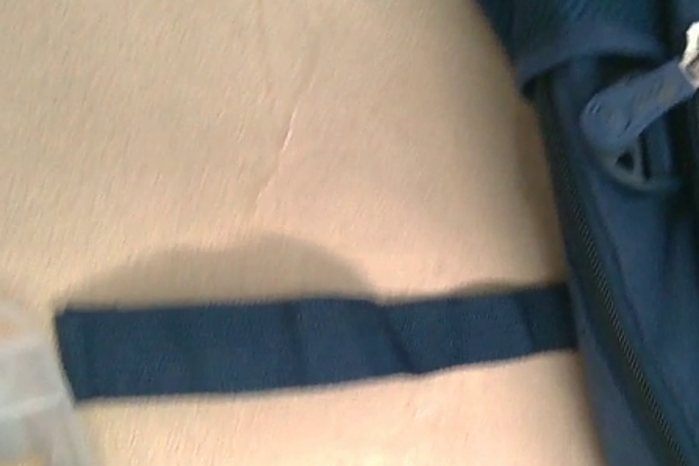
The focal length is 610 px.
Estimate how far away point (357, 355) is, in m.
0.159
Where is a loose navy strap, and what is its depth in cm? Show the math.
Position in the image: (318, 343)
Edge pixels: (314, 298), (319, 386)
Size in pixels = sqrt((319 - 314)^2 + (386 - 298)^2) = 88 px
Physical size ≈ 2.2 cm
Depth = focal length * physical size / size in pixels = 610 * 2.2 / 88 = 15.2 cm
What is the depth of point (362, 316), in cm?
16.5
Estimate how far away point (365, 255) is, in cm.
18.4
